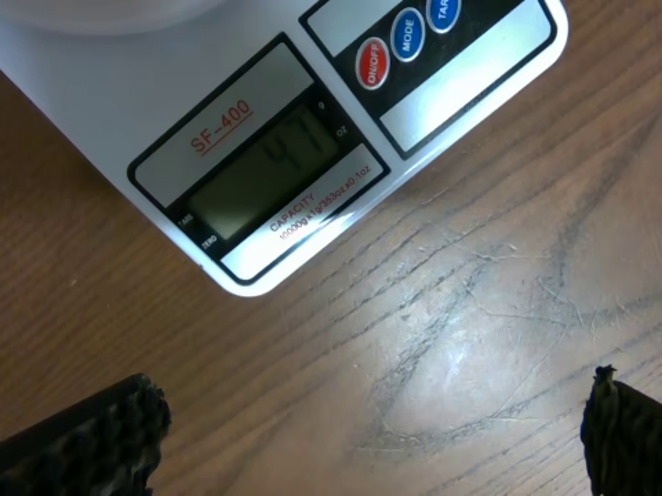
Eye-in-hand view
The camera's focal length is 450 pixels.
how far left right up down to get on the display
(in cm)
3.2 left / 3.1 up

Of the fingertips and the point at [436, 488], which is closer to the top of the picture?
The fingertips

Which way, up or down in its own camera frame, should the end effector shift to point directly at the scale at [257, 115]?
up

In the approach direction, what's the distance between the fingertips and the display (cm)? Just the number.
7.5

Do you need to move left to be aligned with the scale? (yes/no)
Yes

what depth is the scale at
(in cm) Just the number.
14.3

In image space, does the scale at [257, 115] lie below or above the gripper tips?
Above

